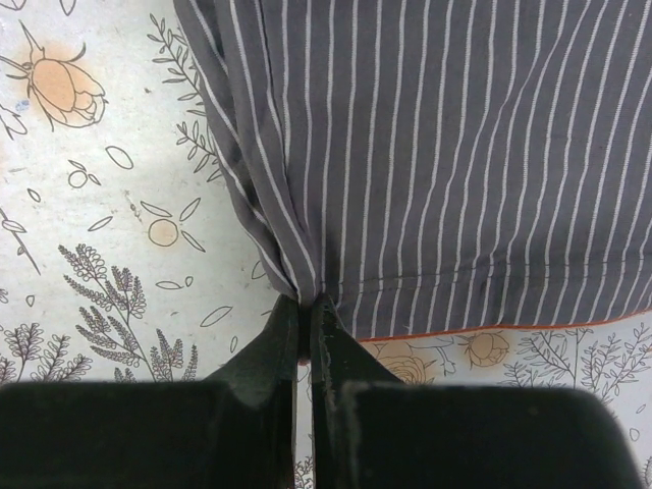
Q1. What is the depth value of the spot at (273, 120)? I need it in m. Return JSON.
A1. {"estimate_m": 0.13}

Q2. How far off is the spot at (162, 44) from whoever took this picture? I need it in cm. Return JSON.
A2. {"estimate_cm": 11}

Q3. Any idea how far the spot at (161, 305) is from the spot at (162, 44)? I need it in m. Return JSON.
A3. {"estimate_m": 0.08}

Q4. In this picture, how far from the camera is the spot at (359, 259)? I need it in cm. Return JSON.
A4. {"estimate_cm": 15}

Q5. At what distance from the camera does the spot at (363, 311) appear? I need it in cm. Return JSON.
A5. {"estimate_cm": 16}

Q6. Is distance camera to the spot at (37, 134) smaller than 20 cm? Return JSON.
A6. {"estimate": true}

